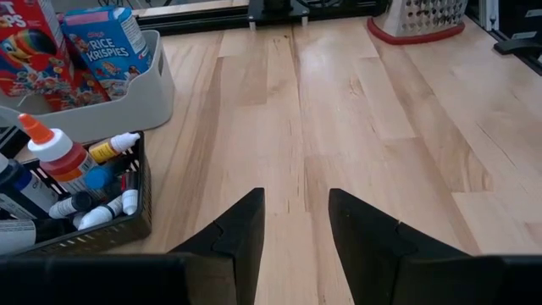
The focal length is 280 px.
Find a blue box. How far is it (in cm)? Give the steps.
Position in the image: (106, 41)
Edge pixels: (82, 61), (138, 25)
Size in the image = √((138 - 82)² + (61 - 25)²) = 67 px
Actual size ≈ 8.6 cm
Distance from the camera = focal length × actual size / size in the image = 280 × 8.6 / 67 = 35.9 cm
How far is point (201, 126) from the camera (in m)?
0.371
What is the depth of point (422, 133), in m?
0.326
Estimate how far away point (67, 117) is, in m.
0.335
